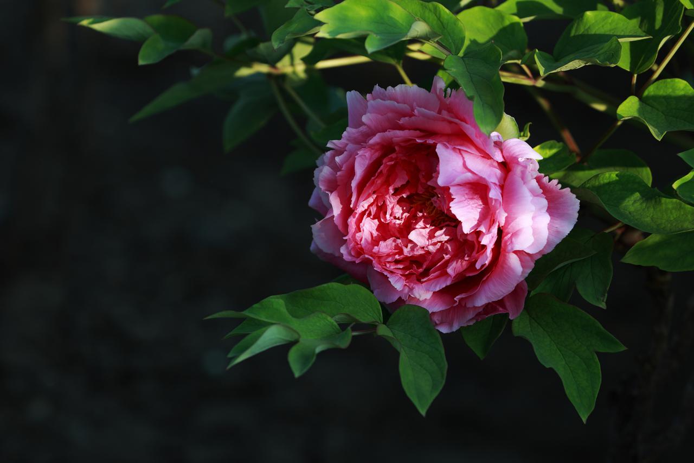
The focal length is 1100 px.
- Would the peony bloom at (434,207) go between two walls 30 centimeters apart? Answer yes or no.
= Yes
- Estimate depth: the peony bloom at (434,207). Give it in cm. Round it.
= 68
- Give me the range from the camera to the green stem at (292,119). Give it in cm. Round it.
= 84
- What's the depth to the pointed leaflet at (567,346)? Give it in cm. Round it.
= 64
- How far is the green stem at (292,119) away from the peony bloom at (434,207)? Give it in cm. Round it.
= 20
